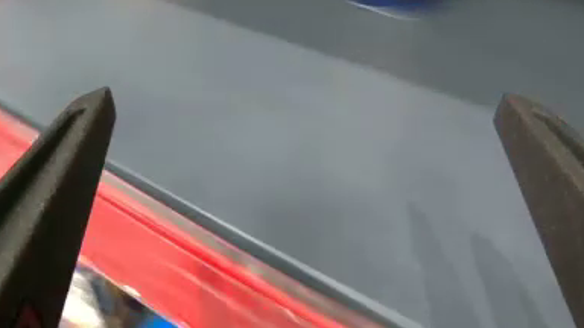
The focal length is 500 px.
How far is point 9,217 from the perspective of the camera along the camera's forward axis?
0.084m

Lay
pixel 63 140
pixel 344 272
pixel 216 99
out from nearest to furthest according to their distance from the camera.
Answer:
1. pixel 63 140
2. pixel 344 272
3. pixel 216 99

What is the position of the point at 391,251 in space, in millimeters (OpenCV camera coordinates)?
(39, 34, 200)

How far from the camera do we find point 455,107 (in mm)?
261

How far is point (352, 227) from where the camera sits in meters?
0.208

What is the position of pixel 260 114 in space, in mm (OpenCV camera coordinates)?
(-16, -25, 251)

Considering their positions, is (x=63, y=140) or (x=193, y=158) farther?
(x=193, y=158)

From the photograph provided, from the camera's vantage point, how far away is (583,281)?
0.094 meters

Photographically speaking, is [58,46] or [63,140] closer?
[63,140]

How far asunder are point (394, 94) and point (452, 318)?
0.401ft

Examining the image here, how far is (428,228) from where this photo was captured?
20.8 centimetres

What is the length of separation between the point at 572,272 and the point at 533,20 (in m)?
0.275

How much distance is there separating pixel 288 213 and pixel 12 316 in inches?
5.63

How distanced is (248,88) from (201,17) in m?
0.078

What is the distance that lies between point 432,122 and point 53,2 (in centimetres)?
25.5

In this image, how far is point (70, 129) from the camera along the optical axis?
4.06 inches

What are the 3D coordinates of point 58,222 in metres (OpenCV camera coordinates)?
(-0.043, 0.011, 0.090)

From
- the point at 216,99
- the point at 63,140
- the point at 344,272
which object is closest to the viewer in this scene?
the point at 63,140

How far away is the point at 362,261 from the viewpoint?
0.648ft

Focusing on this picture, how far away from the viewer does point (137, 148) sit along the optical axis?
0.233 meters

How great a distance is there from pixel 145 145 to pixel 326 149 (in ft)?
0.283

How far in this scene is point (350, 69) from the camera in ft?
0.917

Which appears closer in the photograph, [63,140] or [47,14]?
[63,140]
